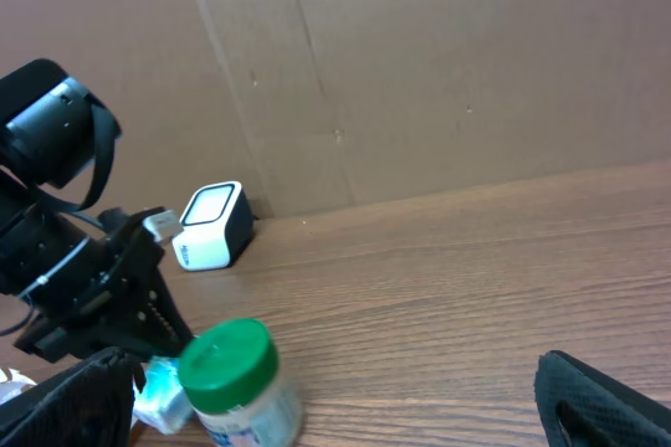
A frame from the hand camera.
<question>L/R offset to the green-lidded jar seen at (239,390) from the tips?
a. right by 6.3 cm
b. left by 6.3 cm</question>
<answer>b. left by 6.3 cm</answer>
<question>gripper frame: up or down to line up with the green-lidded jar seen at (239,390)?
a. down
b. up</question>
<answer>a. down</answer>
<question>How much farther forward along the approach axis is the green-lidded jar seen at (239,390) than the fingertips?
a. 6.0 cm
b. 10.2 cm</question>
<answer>b. 10.2 cm</answer>
